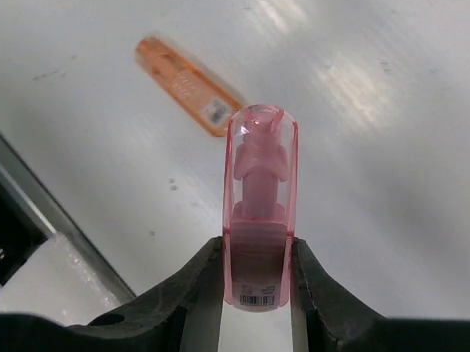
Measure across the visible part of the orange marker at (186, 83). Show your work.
Physical span ≈ 2.5 cm
Edge pixels: (174, 98), (198, 69)
Span in the image = √((198 - 174)² + (98 - 69)²) = 38 px
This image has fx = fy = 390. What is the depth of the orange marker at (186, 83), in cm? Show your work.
Distance = focal length × physical span / span in the image = 390 × 2.5 / 38 = 25.7 cm
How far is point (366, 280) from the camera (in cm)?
25.5
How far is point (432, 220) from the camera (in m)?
0.241
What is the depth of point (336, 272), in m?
0.259
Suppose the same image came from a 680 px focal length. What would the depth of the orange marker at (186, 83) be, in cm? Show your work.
Distance = focal length × physical span / span in the image = 680 × 2.5 / 38 = 44.7 cm
